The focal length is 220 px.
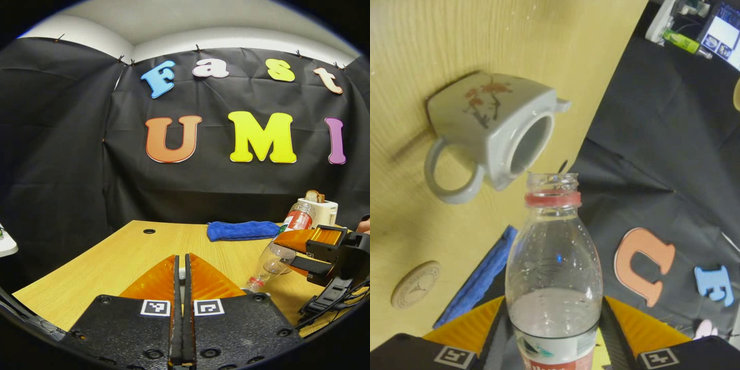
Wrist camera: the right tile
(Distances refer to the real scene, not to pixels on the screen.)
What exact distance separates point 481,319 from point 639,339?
0.08m

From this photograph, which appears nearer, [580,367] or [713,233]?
[580,367]

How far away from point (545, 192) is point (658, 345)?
0.10m

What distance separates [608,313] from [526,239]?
2.58 inches

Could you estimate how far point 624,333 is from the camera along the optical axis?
0.08 metres

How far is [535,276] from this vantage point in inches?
3.88

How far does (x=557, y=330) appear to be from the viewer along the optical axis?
0.09 metres

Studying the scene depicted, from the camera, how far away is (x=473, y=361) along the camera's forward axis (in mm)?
52

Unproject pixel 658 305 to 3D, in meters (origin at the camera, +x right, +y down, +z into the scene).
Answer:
(0.382, 0.474, 0.640)

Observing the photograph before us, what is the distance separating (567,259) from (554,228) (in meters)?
0.02

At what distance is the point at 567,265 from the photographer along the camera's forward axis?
10.0cm

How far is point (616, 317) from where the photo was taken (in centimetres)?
9.5

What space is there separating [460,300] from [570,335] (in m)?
0.40

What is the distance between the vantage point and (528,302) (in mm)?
96

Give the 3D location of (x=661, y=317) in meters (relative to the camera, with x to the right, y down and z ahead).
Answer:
(0.397, 0.525, 0.613)

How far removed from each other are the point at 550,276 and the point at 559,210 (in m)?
0.04

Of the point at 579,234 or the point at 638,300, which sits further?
the point at 638,300

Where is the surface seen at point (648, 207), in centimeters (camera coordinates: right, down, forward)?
(35.5, 8.6, 79.8)

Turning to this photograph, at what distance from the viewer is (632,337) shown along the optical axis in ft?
0.24

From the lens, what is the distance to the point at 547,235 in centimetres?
10.5

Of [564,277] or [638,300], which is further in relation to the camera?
[638,300]
